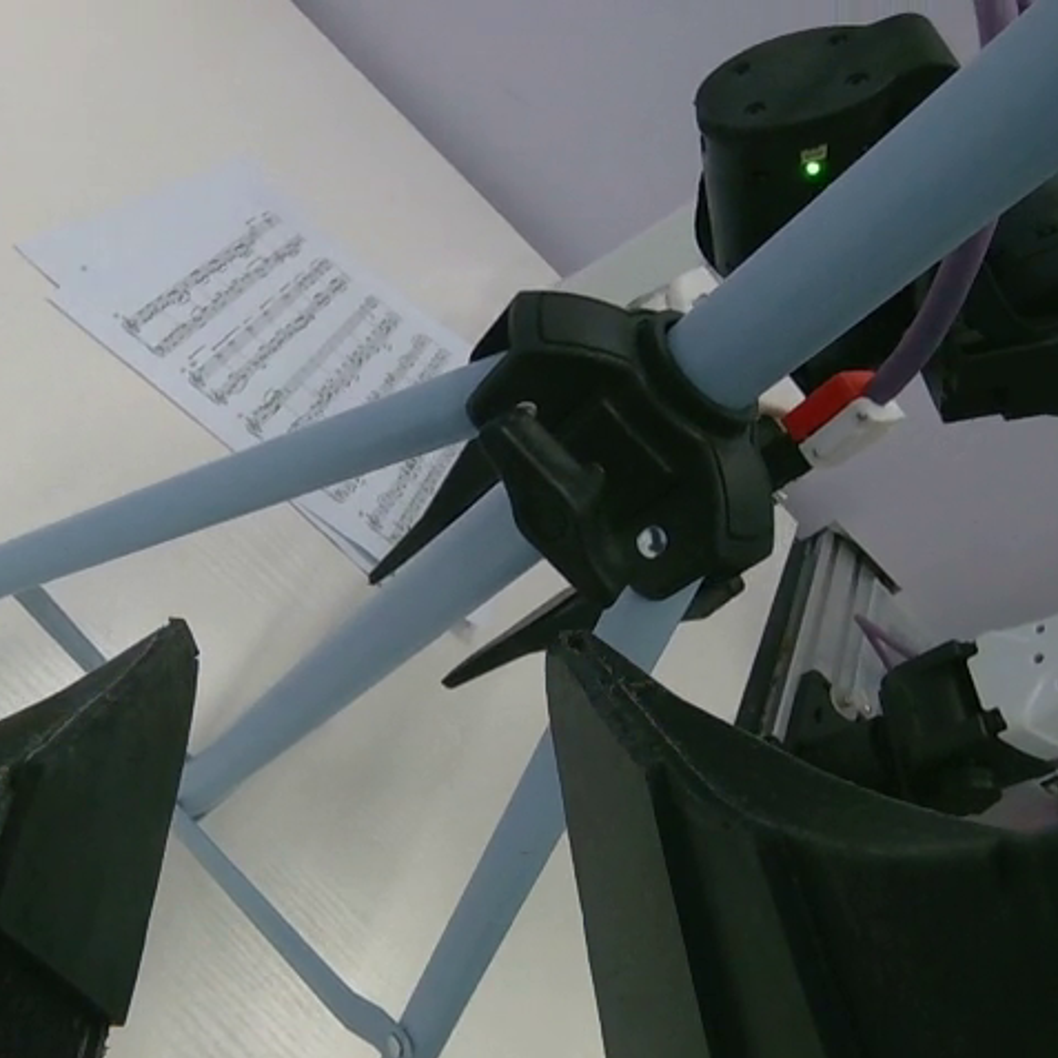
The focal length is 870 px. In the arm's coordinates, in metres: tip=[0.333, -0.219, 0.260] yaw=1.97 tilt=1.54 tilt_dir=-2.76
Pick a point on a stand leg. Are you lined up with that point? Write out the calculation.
Stand leg: pixel (418, 420)
Spot straight below the gripper: (57, 947)
Offset right in the picture ≈ -0.001 m
Offset up in the picture ≈ 0.042 m
Picture right, in the arm's axes = (cos(yaw), sin(yaw)) = (cos(1.97), sin(1.97)) = (-0.389, 0.921)
Picture up, in the arm's axes = (-sin(yaw), cos(yaw)) = (-0.921, -0.389)
Move = offset right × picture right + offset up × picture up = -0.001 × (-0.389, 0.921) + 0.042 × (-0.921, -0.389) = (-0.038, -0.017) m
Target = tip + move = (0.333, -0.219) + (-0.038, -0.017) = (0.295, -0.236) m
Length of the move = √((-0.038)² + (-0.017)²) = 0.042 m
Lined up (within 0.02 m)? 0.042 ≥ 0.02, so no
